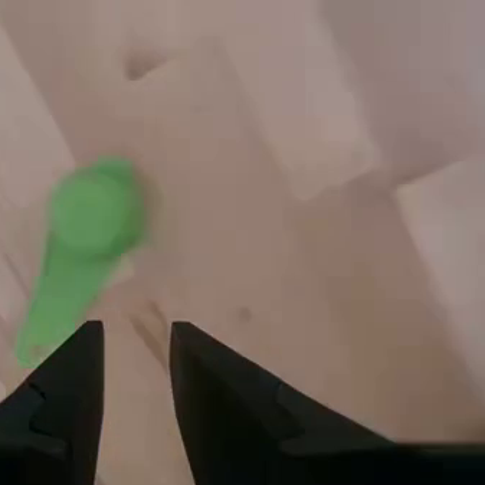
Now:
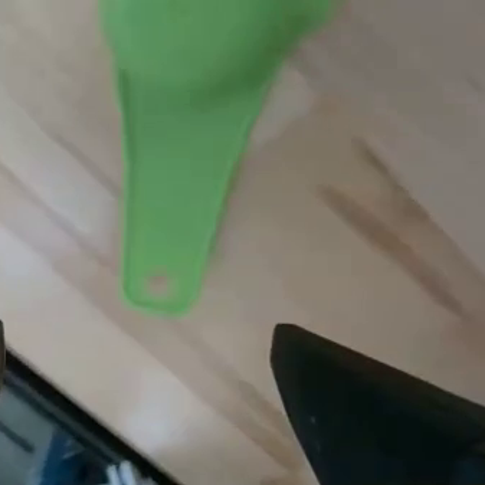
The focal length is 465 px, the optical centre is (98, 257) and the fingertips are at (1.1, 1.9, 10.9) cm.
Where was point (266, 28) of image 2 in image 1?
[119, 239]
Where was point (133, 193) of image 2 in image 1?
[38, 297]
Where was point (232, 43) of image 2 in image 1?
[104, 240]
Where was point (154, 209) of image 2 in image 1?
[47, 308]
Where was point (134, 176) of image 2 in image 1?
[41, 288]
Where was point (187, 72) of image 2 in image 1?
[83, 246]
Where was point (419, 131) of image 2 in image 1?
[176, 302]
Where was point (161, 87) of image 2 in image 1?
[70, 246]
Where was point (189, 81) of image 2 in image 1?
[80, 246]
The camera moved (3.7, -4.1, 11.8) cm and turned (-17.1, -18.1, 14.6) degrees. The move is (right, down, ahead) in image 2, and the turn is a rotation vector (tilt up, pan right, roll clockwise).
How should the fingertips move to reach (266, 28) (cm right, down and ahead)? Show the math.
In image 1: (119, 239)
Lens distortion: small
Without the rotation = (119, 239) rotated by (17.1, 18.1, -14.6) degrees = (254, 62)
Disparity in y = 62 − 28 = 34 px
Pixels from centre = 62 − 257 = -195 px
Depth = (focal length × move down − pixels from centre × move ahead) / disparity = (465 × (-4.1) − (-195) × 11.8) / 34 = (-1906.5 − (-2301)) / 34 = 394.5 / 34 = 11.6 cm
Right of the camera = (x − centre x) × depth / focal length = (266 − 98) × 11.6 / 465 = 4.2 cm
Down from the camera = (y − centre y) × depth / focal length = (28 − 257) × 11.6 / 465 = -5.7 cm
Offset = (right, down, depth) − fingertips = (4.2, -5.7, 11.6) − (1.1, 1.9, 10.9) = (3.1, -7.6, 0.7) cm
Between the fingers? no
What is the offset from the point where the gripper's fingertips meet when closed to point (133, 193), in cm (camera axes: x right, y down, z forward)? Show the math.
In image 1: (38, 297)
Lens distortion: small
Without the rotation = (38, 297) rotated by (17.1, 18.1, -14.6) degrees = (180, 152)
Disparity in x = 180 − 133 = 47 px
Pixels from centre = 180 − 98 = 82 px
Depth = (focal length × move right − pixels from centre × move ahead) / disparity = (465 × 3.7 − 82 × 11.8) / 47 = (1720.5 − 967.6) / 47 = 752.9 / 47 = 16.0 cm
Right of the camera = (x − centre x) × depth / focal length = (133 − 98) × 16.0 / 465 = 1.2 cm
Down from the camera = (y − centre y) × depth / focal length = (193 − 257) × 16.0 / 465 = -2.2 cm
Offset = (right, down, depth) − fingertips = (1.2, -2.2, 16.0) − (1.1, 1.9, 10.9) = (0.1, -4.1, 5.1) cm
Between the fingers? no
